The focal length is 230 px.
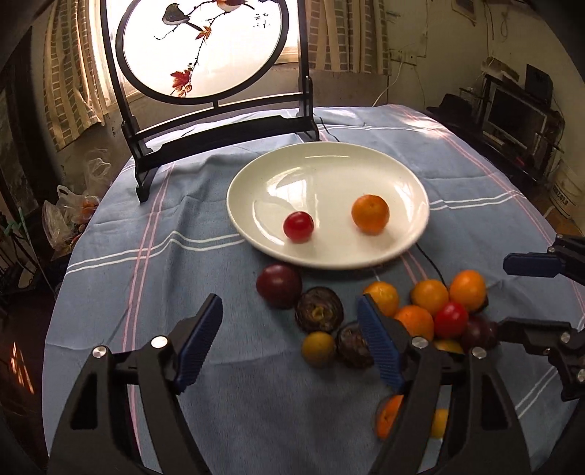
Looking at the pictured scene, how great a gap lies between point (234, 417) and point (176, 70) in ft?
1.52

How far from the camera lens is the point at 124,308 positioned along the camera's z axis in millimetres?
196

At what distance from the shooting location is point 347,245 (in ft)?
0.78

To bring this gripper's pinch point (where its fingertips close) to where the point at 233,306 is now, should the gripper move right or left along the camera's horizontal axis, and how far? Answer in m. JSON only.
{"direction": "left", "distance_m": 0.053}

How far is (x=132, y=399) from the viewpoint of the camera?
12.9cm

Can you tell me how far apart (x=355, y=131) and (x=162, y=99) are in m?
0.41

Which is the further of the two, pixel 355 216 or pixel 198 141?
pixel 198 141

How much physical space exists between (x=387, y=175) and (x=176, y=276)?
0.31 metres

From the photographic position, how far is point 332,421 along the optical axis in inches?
4.96

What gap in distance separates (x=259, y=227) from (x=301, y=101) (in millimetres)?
293

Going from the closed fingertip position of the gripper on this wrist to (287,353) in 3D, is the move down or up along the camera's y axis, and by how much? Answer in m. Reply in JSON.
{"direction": "down", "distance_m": 0.058}

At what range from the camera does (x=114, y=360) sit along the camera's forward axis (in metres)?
0.06

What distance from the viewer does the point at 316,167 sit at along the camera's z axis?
34.4cm

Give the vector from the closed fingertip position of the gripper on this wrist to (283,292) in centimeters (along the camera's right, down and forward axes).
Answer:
(-0.4, 0.8, 5.2)

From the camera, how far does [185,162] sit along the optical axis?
398mm

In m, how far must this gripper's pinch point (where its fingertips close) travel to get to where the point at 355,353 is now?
0.07

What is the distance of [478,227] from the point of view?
247 mm

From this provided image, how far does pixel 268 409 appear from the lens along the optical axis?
136mm

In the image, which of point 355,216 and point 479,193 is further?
point 479,193

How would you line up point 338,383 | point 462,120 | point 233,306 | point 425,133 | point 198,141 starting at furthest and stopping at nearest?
1. point 462,120
2. point 425,133
3. point 198,141
4. point 233,306
5. point 338,383

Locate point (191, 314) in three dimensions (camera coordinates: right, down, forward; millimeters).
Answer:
(-93, 71, 192)

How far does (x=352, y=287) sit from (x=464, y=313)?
4.35 inches

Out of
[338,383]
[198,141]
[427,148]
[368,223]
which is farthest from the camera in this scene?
[427,148]

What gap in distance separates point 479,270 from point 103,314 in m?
0.45

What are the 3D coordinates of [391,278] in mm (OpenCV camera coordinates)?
(105, 39, 210)

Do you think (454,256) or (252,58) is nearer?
(454,256)

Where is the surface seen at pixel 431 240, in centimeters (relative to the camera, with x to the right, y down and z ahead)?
(17.7, 0.1, 24.0)
